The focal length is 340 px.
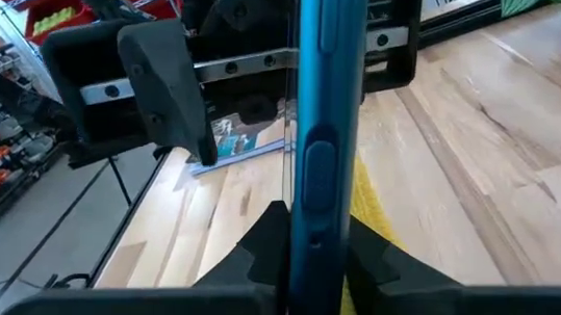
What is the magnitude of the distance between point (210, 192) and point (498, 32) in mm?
469

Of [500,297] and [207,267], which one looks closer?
[500,297]

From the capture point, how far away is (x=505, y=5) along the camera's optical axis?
457mm

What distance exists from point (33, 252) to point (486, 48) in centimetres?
287.3

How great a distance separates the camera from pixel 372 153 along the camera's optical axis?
379mm

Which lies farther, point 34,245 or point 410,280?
point 34,245

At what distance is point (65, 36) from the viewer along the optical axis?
156 mm

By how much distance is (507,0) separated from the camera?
1.493 feet

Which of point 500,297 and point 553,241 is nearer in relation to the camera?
point 500,297

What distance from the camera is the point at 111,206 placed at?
2.459 m

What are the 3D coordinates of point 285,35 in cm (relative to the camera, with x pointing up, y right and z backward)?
(6.4, 0.3, -18.0)

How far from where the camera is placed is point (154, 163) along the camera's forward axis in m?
0.596

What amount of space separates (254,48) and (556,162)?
0.264 metres

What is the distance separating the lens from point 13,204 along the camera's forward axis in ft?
10.904

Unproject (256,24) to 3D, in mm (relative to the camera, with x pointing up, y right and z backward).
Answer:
(69, -12, -175)

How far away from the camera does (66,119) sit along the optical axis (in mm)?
653

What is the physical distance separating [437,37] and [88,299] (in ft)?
2.016

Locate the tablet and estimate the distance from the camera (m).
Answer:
(320, 128), 0.062 m
